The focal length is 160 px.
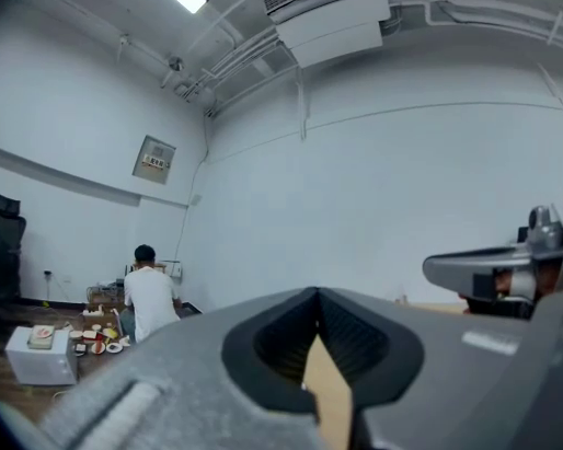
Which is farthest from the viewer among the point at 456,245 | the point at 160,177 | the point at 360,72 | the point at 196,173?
the point at 196,173

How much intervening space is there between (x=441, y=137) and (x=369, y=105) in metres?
0.604

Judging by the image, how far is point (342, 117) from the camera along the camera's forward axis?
1107 millimetres

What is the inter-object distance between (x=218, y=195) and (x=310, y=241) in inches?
49.63

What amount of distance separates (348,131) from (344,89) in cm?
51.4

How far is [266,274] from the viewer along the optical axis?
4.451 ft

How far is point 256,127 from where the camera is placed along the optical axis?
1666 mm

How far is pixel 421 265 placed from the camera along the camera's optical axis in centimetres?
73.8

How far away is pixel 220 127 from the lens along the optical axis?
6.988 ft

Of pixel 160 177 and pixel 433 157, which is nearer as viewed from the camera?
pixel 433 157

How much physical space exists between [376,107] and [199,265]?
238.3 cm

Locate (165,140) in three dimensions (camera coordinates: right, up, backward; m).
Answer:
(-1.508, 1.017, -1.784)

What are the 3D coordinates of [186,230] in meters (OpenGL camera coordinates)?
(-1.260, -0.089, -2.118)

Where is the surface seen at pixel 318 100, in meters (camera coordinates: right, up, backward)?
(0.309, 1.167, -1.265)

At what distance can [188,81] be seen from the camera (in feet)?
5.088

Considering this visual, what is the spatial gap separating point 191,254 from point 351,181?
204.5cm

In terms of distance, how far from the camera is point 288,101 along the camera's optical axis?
145.6 cm

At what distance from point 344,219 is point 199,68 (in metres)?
2.444

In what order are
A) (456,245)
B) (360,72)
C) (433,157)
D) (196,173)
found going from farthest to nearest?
(196,173)
(360,72)
(433,157)
(456,245)

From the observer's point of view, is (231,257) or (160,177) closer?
(231,257)

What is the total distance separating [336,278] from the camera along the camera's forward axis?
40.50 inches

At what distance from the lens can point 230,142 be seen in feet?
6.261

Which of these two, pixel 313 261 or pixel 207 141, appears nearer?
pixel 313 261
